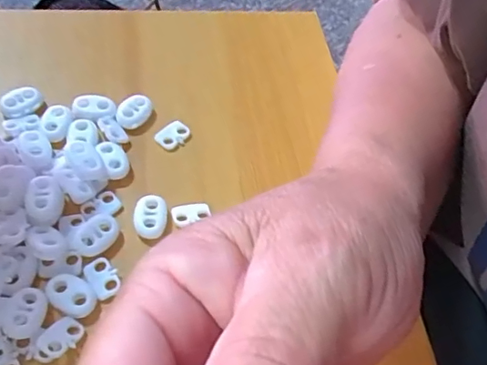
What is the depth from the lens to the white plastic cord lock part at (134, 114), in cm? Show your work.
Edges: (116, 113), (152, 113)
Physical size across the view ≈ 1.9 cm
Size in pixels = 152 - 116 = 36 px
Focal length ≈ 520 px
Depth = focal length * physical size / size in pixels = 520 * 1.9 / 36 = 27.4 cm
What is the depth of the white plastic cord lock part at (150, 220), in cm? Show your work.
Edges: (150, 194), (150, 240)
Physical size across the view ≈ 2.1 cm
Size in pixels = 240 - 194 = 46 px
Depth = focal length * physical size / size in pixels = 520 * 2.1 / 46 = 23.7 cm
